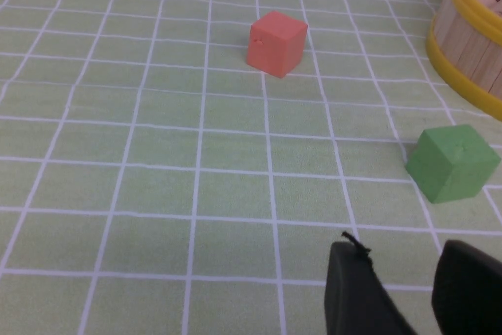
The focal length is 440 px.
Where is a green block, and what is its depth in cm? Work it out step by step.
Pixel: (453, 163)
Edge pixels: (422, 133), (478, 193)
Size in the image = sqrt((478 - 422)**2 + (193 - 133)**2) = 82 px
Actual size ~ 5.3 cm
Distance = focal length * actual size / size in the image = 440 * 5.3 / 82 = 28.4 cm
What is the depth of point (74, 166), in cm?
28.1
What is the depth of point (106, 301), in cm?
21.9
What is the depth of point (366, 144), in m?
0.32
